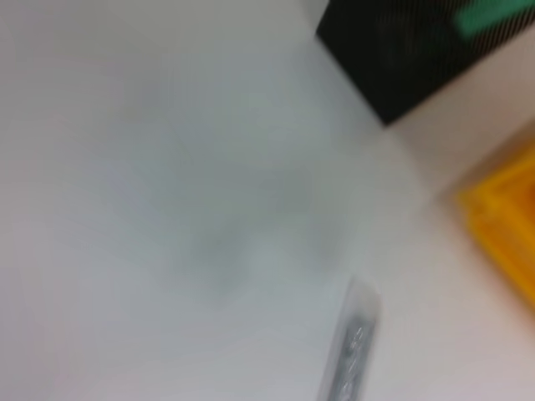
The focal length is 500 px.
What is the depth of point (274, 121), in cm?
28.7
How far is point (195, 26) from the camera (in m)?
0.288
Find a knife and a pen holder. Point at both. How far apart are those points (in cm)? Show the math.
Knife: at (351, 352), depth: about 27.8 cm
Pen holder: at (410, 50), depth: about 22.4 cm
Gap in the image plane: about 15.0 cm
Depth gap = 27.8 - 22.4 = 5.4 cm
Straight-line distance = sqrt(gap in the image plane^2 + depth gap^2) = sqrt(15.0^2 + 5.4^2) = 15.9 cm
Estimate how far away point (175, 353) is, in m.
0.267
